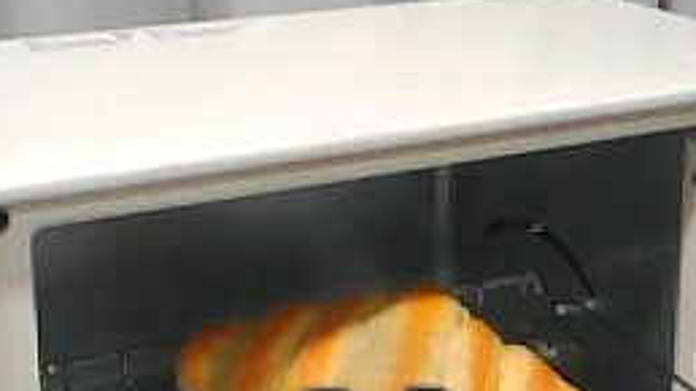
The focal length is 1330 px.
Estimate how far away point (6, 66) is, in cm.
51.6
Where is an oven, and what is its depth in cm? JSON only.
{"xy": [624, 179], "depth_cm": 58.7}
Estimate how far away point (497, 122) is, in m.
0.446
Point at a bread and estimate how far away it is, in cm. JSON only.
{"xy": [370, 346], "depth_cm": 46.8}
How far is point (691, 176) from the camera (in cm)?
51.7
